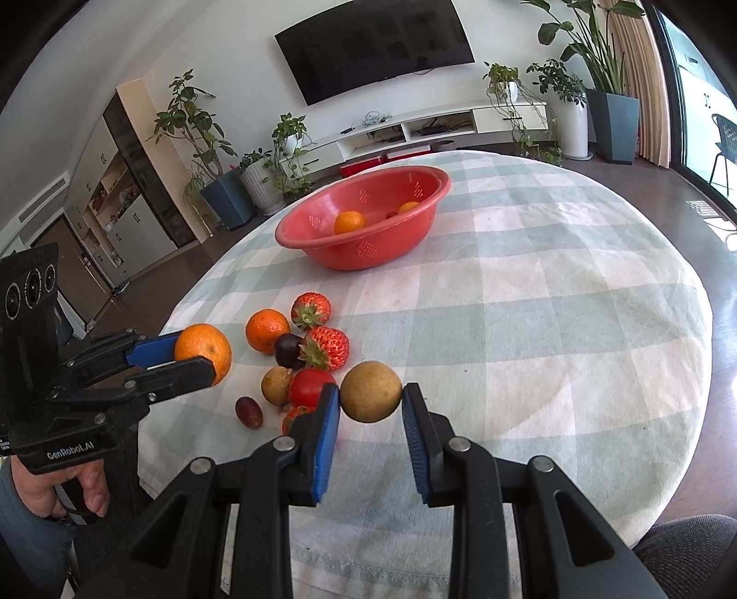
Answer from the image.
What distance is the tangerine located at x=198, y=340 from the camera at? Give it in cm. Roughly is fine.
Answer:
Approximately 14 cm
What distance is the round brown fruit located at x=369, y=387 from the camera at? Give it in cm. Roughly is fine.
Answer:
Approximately 11 cm
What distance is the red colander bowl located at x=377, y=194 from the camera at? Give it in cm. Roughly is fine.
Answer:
Approximately 35 cm
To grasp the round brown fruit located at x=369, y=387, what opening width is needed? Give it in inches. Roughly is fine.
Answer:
Approximately 1 in
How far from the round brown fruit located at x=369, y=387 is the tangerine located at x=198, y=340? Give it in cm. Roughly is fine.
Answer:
Approximately 10 cm
